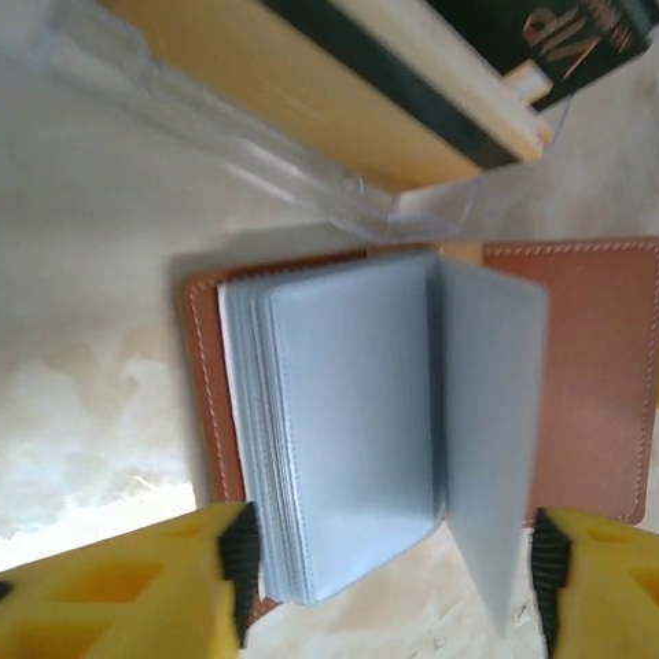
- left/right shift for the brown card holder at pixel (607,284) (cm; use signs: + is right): 6.6
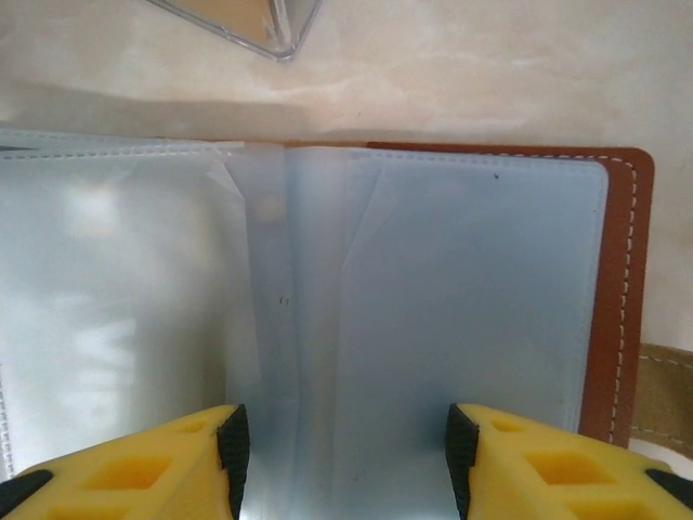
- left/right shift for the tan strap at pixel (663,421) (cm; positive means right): 6.7
